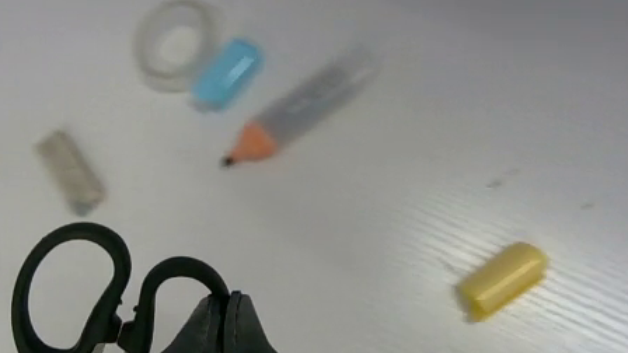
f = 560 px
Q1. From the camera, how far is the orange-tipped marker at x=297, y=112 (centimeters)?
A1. Approximately 30.6 cm

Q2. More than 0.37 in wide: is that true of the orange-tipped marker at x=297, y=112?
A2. Yes

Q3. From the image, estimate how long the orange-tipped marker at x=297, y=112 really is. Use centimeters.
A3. Approximately 10.5 cm

